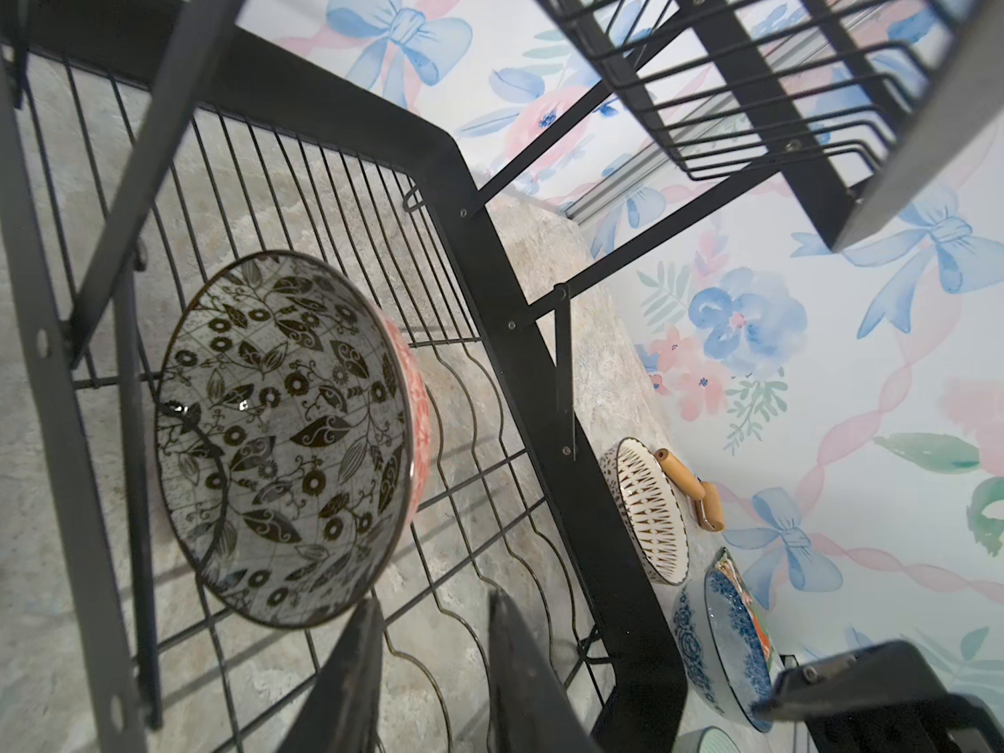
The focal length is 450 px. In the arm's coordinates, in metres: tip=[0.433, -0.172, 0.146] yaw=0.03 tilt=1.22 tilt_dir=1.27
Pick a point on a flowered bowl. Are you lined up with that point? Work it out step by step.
Flowered bowl: pixel (294, 403)
Spot straight below the gripper: (220, 656)
Gap right in the image ≈ -0.008 m (measured in the arm's xy plane; from this camera angle, the point appears right of the landing spot)
Gap up in the image ≈ 0.083 m
Image right, in the arm's axes = (cos(yaw), sin(yaw)) = (cos(0.03), sin(0.03)) = (1.000, 0.030)
Image up, in the arm's axes = (-sin(yaw), cos(yaw)) = (-0.030, 1.000)
Move = gap right × image right + gap up × image up = -0.008 × (1.000, 0.030) + 0.083 × (-0.030, 1.000) = (-0.010, 0.083) m
Target = tip + move = (0.433, -0.172) + (-0.010, 0.083) = (0.423, -0.089) m
Distance to move = √((-0.010)² + 0.083²) = 0.084 m
Lined up (within 0.02 m)? 0.084 ≥ 0.02, so no
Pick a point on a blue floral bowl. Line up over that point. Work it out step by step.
Blue floral bowl: pixel (725, 690)
Spot straight below the gripper: (220, 656)
Gap right in the image ≈ 0.386 m
Gap up in the image ≈ -0.006 m
Image right, in the arm's axes = (cos(yaw), sin(yaw)) = (cos(0.03), sin(0.03)) = (1.000, 0.030)
Image up, in the arm's axes = (-sin(yaw), cos(yaw)) = (-0.030, 1.000)
Move = gap right × image right + gap up × image up = 0.386 × (1.000, 0.030) + (-0.006) × (-0.030, 1.000) = (0.386, 0.006) m
Target = tip + move = (0.433, -0.172) + (0.386, 0.006) = (0.819, -0.166) m
Distance to move = √(0.386² + 0.006²) = 0.386 m
Lined up to begin with (within 0.02 m)? 0.386 ≥ 0.02, so no
